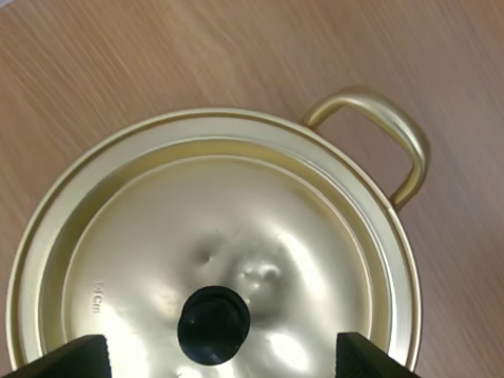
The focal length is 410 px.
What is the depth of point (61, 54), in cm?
23.3
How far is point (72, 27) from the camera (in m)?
0.233
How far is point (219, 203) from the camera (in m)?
0.176
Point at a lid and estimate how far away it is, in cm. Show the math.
Position in the image: (215, 240)
Endpoints: (10, 293), (419, 293)
Span in pixels = 419 - 10 = 409 px
Real span ≈ 16.9 cm
Depth = focal length × real span / span in pixels = 410 × 16.9 / 409 = 16.9 cm
